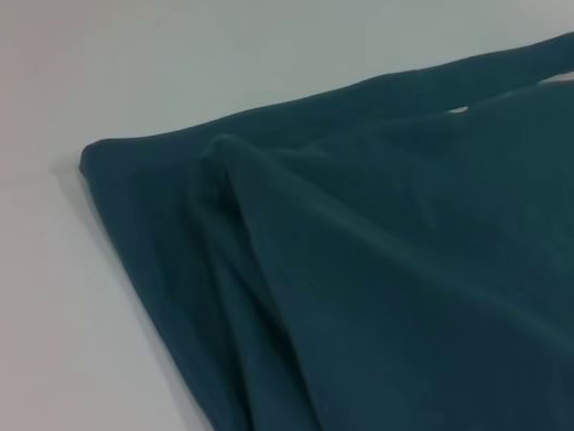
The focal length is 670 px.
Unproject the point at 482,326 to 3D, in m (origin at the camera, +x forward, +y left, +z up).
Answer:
(0.280, -0.081, -0.046)

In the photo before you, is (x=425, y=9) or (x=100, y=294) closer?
(x=100, y=294)

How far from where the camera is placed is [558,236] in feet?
1.07

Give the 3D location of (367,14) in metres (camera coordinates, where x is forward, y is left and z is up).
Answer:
(0.445, -0.053, 0.132)

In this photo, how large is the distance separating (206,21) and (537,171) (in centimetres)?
21.6

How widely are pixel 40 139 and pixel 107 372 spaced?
137 mm

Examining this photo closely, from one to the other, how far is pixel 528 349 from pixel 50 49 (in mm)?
298

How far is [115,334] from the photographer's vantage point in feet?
0.88

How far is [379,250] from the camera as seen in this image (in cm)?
30.0

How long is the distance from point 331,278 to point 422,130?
121mm

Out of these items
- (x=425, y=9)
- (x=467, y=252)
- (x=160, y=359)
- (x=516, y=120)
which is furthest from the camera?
(x=425, y=9)

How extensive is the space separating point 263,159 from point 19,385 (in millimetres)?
149

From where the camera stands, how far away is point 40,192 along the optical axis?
0.31 metres

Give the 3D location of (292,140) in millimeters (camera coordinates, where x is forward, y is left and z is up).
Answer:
(352, -3, 39)

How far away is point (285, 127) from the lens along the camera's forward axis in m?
0.36

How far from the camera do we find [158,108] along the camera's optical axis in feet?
1.19

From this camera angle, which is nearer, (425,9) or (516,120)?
(516,120)

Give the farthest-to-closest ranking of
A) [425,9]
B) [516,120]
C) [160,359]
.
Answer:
[425,9] → [516,120] → [160,359]

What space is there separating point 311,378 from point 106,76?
213mm

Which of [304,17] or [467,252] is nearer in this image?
[467,252]

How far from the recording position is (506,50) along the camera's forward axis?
0.43 meters

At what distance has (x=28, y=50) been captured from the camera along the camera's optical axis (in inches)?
15.09

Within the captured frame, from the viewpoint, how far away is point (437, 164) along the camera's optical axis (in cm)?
35.0
